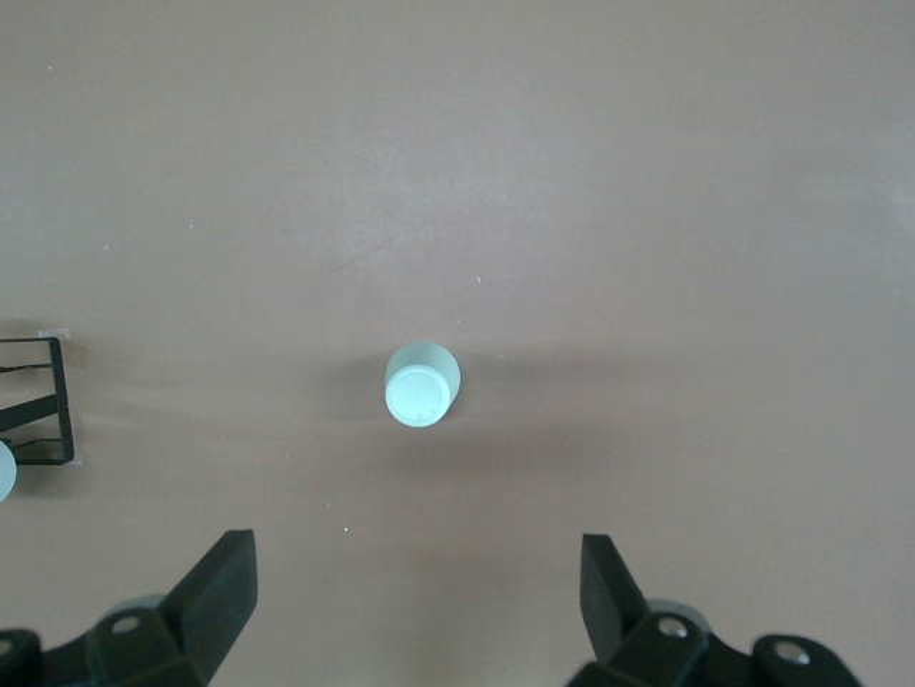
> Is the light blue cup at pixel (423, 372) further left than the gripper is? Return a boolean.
True
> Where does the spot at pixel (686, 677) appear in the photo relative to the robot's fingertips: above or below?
Below.
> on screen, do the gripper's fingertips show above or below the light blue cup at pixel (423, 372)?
Below.
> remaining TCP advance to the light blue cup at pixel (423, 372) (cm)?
31.4 centimeters.
